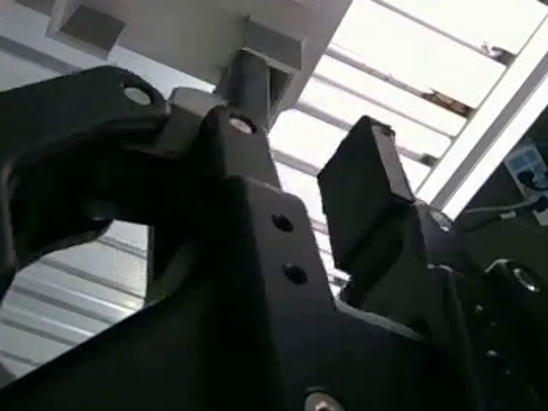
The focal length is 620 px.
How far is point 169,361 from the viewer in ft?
0.234

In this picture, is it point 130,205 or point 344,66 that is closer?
point 130,205

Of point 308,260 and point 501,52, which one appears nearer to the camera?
point 308,260

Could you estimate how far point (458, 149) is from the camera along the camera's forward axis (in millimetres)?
388

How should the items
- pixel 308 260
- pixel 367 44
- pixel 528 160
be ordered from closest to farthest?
pixel 308 260 < pixel 367 44 < pixel 528 160

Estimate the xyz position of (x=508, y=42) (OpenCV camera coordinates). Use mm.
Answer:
(133, -92, 345)

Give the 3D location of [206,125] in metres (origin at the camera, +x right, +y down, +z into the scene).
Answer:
(-0.012, -0.014, 0.109)

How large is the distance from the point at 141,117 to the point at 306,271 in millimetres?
41

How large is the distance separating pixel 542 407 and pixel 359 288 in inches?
1.85

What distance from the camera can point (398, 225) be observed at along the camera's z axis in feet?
0.411

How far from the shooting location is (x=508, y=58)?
353 mm

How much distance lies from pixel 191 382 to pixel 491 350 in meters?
0.042

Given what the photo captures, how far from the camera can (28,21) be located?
341 mm

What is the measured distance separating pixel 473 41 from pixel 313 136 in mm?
110

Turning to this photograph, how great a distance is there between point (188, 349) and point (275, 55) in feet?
0.838

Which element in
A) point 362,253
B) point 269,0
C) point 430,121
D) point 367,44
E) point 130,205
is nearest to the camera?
point 130,205

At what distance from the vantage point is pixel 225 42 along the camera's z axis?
1.116ft

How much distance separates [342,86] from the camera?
0.364 m

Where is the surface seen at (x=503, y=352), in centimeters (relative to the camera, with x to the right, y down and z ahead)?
(3.2, 2.0, 8.8)

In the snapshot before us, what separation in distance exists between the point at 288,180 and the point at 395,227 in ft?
0.917

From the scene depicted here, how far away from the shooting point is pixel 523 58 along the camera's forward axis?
35.0cm

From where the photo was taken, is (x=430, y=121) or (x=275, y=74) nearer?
(x=275, y=74)

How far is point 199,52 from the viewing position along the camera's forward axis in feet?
1.130
